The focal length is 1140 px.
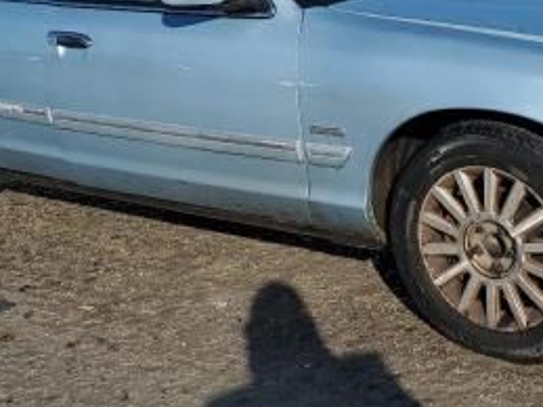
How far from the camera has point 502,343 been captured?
11.1ft

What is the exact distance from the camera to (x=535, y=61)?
3055 mm

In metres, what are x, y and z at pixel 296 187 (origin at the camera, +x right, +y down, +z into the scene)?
(0.08, -0.05, 3.68)

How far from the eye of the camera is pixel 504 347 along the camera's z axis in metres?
3.37

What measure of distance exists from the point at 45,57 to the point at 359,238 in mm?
1424

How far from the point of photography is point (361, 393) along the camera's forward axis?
11.1ft

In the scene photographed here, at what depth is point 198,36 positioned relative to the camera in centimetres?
378

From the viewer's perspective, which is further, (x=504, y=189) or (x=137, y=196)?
(x=137, y=196)

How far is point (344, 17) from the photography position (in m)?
3.48

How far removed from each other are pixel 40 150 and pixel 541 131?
2.13 meters

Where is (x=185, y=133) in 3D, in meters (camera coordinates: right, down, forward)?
(-0.29, -0.24, 3.89)

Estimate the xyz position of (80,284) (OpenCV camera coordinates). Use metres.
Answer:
(-0.72, 0.30, 4.48)

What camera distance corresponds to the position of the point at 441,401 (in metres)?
3.27

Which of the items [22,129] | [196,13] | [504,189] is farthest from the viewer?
[22,129]

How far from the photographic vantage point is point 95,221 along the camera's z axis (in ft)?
16.9

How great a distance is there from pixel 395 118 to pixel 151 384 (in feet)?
3.64

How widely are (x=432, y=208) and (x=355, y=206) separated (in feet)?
0.94

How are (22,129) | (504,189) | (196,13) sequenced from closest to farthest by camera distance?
(504,189)
(196,13)
(22,129)

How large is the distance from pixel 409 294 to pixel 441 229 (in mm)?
436

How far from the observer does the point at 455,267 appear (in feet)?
11.2

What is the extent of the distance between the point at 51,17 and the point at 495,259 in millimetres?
1946

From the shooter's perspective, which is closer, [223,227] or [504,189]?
[504,189]

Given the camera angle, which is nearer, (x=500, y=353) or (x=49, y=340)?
(x=500, y=353)
